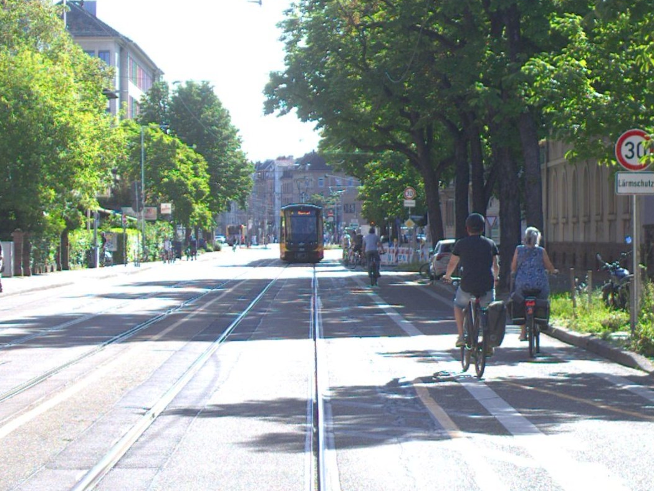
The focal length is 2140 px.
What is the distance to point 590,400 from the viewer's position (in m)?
19.6

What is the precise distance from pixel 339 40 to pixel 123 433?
176 ft

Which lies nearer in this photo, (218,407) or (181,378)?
(218,407)

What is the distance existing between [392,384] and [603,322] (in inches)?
478

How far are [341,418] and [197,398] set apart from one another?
101 inches

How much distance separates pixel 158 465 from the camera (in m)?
13.7

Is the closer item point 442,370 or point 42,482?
point 42,482

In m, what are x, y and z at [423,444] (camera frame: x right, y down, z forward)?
(0.70, 1.44, 15.51)

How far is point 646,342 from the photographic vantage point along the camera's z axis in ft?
89.8

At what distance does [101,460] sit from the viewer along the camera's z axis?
14.1 m

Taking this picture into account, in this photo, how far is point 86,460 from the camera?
14079mm

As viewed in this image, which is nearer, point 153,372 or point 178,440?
point 178,440

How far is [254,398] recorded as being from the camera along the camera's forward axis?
1933 cm

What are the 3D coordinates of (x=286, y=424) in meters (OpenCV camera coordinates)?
(-0.32, 1.38, 16.56)

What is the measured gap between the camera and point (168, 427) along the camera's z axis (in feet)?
54.4

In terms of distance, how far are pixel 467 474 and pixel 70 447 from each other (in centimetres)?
318

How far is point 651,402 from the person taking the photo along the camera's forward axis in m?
19.5

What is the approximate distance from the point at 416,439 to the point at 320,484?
8.67 feet

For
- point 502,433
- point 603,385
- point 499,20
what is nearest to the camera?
point 502,433

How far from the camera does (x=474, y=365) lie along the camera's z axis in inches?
964

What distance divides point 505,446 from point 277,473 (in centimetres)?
229

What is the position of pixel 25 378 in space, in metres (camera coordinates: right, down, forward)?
(-3.04, 1.34, 21.59)

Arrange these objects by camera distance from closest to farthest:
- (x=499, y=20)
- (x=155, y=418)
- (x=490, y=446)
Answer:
1. (x=490, y=446)
2. (x=155, y=418)
3. (x=499, y=20)
